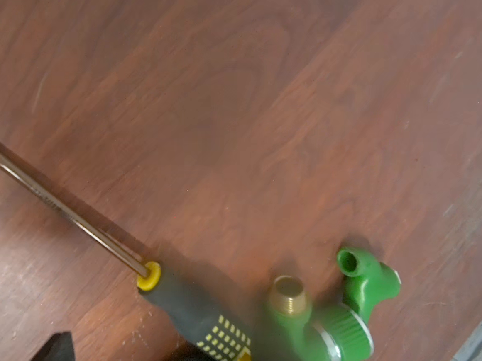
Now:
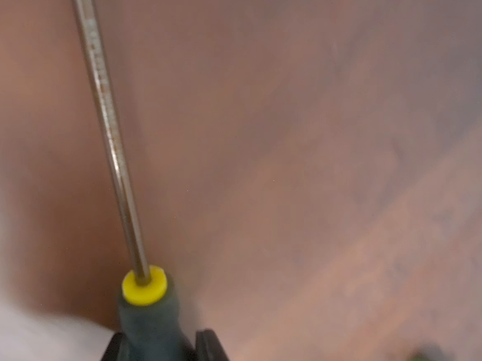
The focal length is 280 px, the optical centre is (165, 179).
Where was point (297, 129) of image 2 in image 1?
[186, 0]
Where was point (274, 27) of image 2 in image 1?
out of view
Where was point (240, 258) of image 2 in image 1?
[153, 130]
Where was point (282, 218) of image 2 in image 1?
[187, 91]
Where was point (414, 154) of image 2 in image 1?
[304, 36]
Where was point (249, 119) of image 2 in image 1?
out of view
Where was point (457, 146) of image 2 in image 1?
[345, 32]
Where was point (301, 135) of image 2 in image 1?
[191, 7]
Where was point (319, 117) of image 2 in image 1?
out of view
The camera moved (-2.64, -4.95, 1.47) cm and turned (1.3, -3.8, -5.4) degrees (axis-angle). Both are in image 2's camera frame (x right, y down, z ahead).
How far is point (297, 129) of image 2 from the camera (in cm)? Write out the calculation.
In image 1: (186, 0)
Lens distortion: small, but non-square pixels can throw off triangulation
Depth by eye ≈ 10.5 cm
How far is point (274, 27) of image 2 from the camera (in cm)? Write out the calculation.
In image 1: out of view, so can't triangulate
Depth by eye ≈ 9.0 cm
